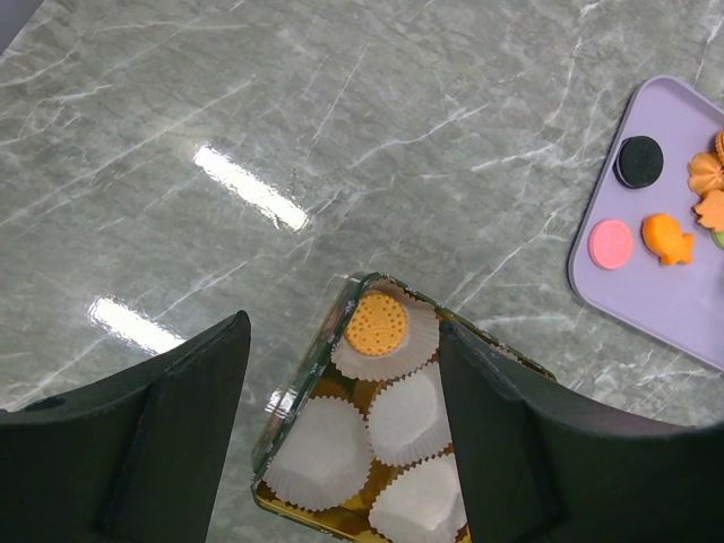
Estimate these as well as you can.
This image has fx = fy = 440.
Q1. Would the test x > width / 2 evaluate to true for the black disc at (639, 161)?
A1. Yes.

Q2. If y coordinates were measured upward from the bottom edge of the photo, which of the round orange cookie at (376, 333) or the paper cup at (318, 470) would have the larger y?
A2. The round orange cookie.

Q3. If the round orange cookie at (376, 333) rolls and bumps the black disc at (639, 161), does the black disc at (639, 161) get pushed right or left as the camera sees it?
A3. Right.

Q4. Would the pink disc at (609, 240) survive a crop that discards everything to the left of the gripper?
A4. Yes.

